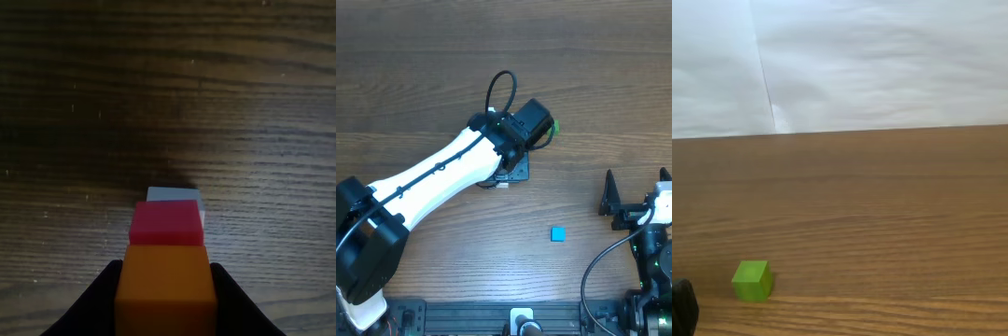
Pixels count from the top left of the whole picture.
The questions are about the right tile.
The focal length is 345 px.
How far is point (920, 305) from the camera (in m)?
0.301
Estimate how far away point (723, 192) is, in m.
0.491
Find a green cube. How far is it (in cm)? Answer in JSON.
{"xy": [752, 280], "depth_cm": 30.7}
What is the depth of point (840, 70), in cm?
58.1
